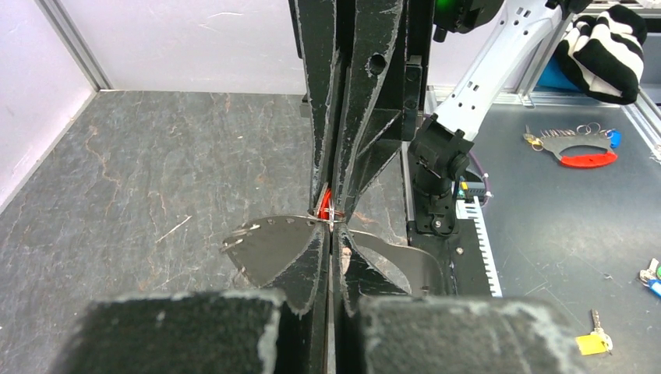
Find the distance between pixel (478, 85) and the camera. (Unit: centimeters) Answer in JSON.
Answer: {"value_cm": 46}
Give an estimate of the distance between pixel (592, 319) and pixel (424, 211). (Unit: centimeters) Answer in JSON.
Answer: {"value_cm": 28}
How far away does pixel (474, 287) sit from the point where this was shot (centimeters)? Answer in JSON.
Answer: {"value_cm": 50}
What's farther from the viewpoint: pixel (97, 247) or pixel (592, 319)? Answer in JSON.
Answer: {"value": "pixel (97, 247)"}
